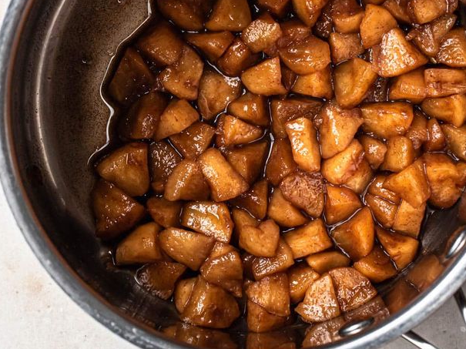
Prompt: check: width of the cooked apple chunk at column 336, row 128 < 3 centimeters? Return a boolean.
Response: True

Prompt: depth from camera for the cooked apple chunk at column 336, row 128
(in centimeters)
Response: About 39.8 centimeters from the camera.

